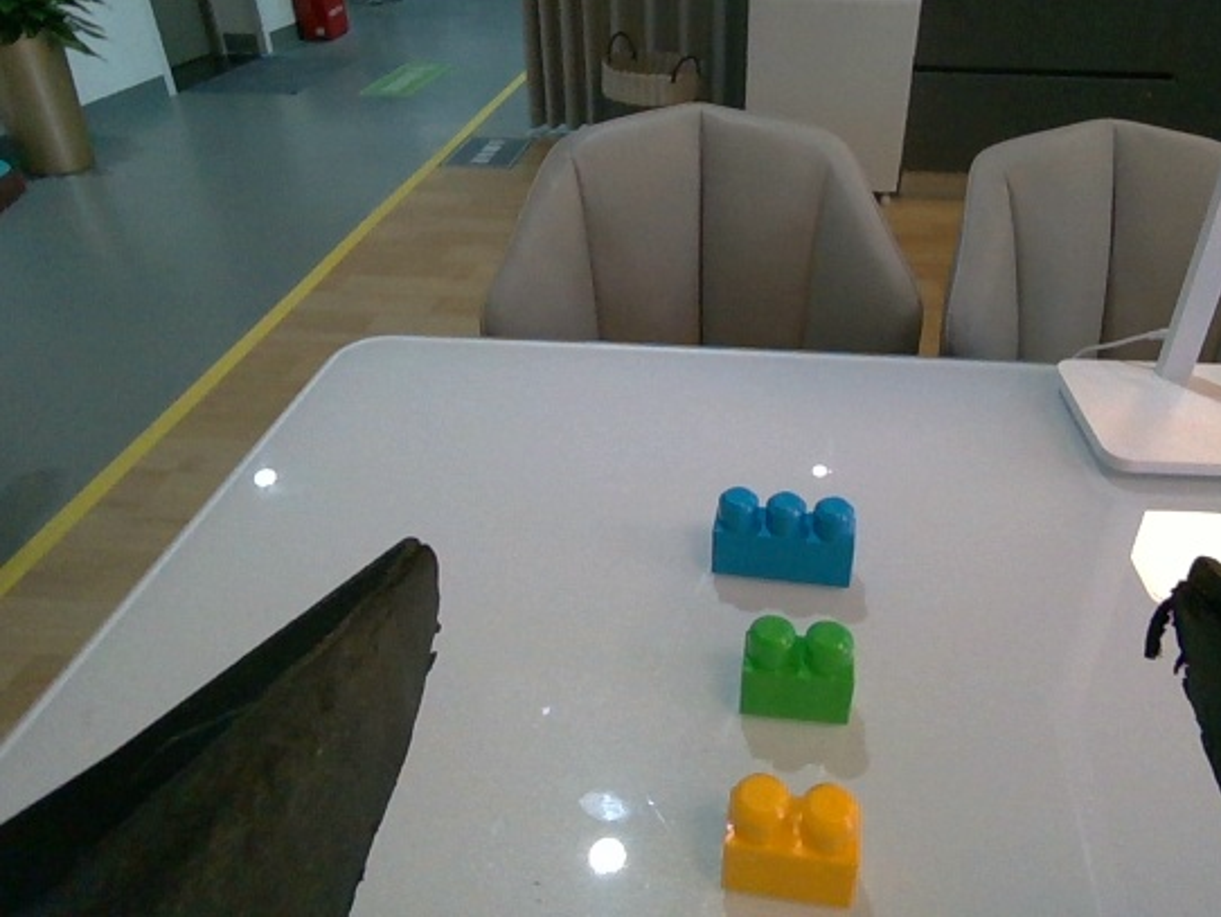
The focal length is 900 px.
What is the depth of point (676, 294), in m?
1.03
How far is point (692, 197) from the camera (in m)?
1.01
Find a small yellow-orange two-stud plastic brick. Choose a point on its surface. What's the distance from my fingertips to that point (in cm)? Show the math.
Where the fingertips would meet: at (797, 576), depth ≈ 10.2 cm
Small yellow-orange two-stud plastic brick: at (794, 848), depth ≈ 40.3 cm
Ahead = object depth - fingertip depth = 40.3 - 10.2 = 30.1 cm
Right of the fingertips ≈ 2.5 cm
Down from the fingertips ≈ 18.7 cm
Total distance = √(ahead² + right² + down²) = √(30.1² + 2.5² + 18.7²) = 35.5 cm
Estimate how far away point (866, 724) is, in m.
0.51
